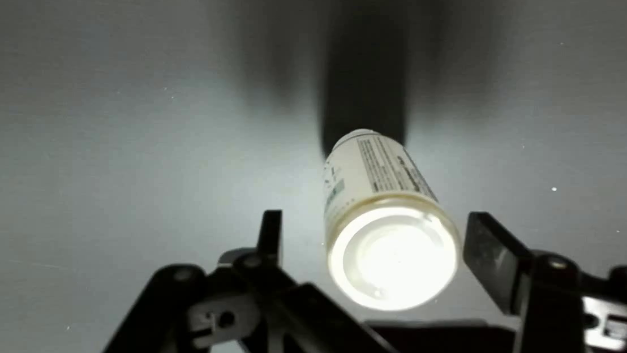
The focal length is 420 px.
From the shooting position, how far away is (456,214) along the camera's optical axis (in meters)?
0.268

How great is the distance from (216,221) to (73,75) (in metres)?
0.119

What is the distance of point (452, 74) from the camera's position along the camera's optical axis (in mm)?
235

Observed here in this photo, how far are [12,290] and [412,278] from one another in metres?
0.288

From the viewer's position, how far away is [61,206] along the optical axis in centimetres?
26.4

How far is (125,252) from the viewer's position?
27.7cm

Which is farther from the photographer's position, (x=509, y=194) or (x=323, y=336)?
(x=509, y=194)

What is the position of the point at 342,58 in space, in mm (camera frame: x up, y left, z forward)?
(65, -16, 231)

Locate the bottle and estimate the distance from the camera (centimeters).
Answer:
[381, 171], 17.0 centimeters

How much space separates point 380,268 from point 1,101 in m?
0.236

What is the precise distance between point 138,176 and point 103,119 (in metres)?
0.039

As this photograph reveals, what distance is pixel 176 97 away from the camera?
238 millimetres

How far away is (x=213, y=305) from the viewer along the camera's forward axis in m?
0.109

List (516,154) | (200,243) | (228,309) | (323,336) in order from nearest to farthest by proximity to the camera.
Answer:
(323,336), (228,309), (516,154), (200,243)

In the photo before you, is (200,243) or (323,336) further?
(200,243)

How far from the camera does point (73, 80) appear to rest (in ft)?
0.768

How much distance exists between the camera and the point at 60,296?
0.955ft

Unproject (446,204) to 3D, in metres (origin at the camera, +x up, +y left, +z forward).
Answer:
(-0.018, -0.084, 0.265)
